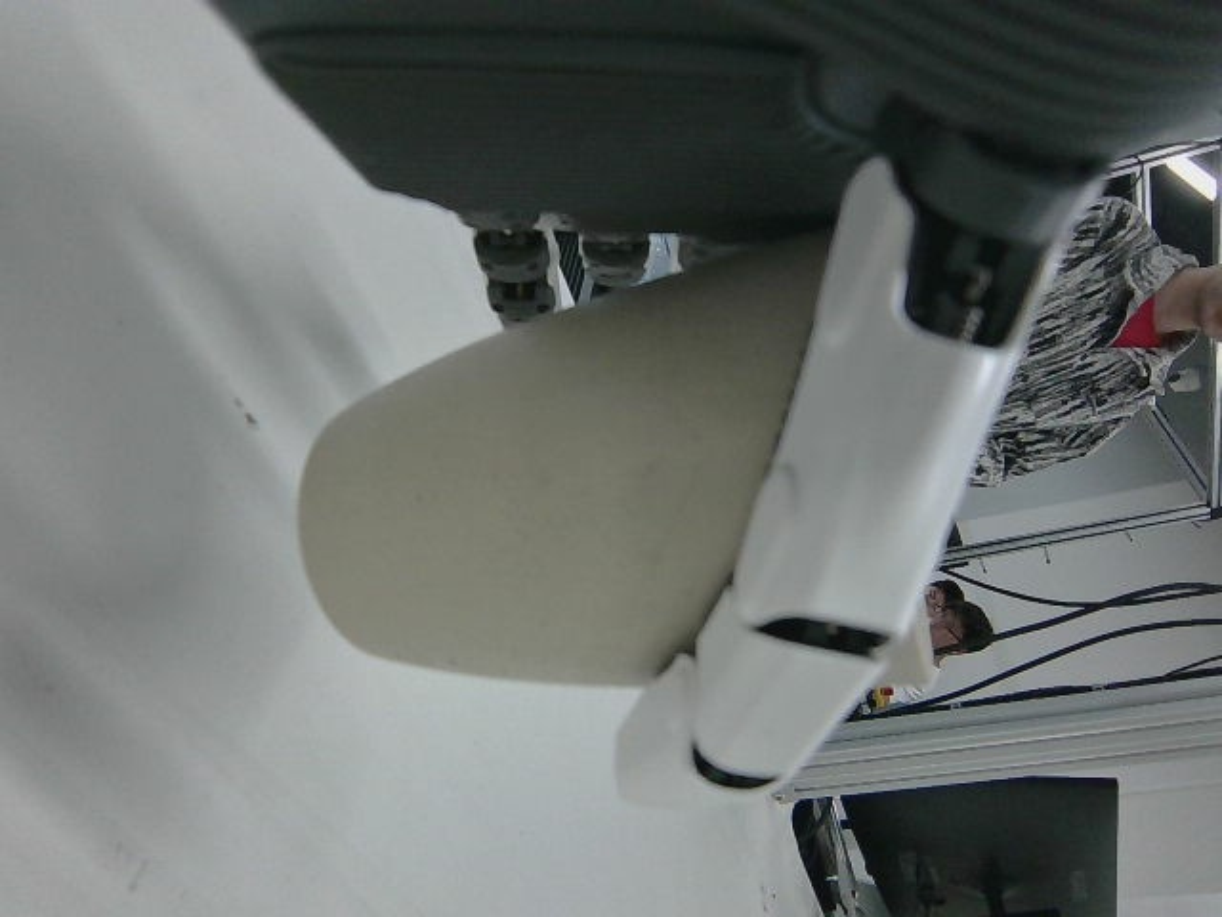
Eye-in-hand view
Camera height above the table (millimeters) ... 164
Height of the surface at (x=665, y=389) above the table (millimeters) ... 139
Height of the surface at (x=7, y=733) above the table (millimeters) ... 0
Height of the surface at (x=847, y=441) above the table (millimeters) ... 161
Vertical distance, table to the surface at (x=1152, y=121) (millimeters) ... 189
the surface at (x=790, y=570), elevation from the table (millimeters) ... 152
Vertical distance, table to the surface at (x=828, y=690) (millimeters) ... 153
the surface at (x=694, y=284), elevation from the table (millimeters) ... 144
